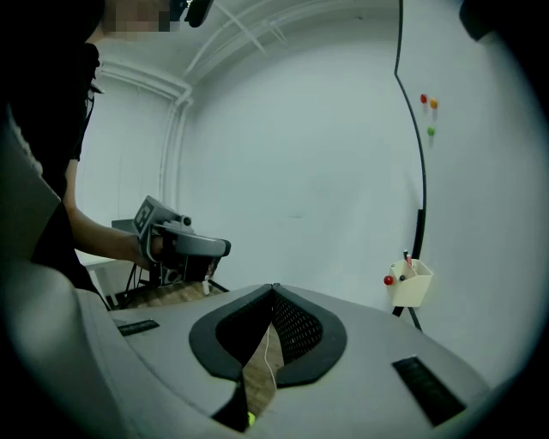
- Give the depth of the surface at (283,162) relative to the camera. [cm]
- Looks like 97.4 centimetres.
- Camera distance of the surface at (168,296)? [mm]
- Depth: 1171 millimetres.
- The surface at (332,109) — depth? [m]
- Somewhere near 0.756 metres.
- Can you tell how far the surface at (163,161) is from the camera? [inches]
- About 51.8 inches from the camera.
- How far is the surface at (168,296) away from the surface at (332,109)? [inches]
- I'd say 98.6 inches.
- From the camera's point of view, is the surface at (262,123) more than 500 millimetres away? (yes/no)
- yes
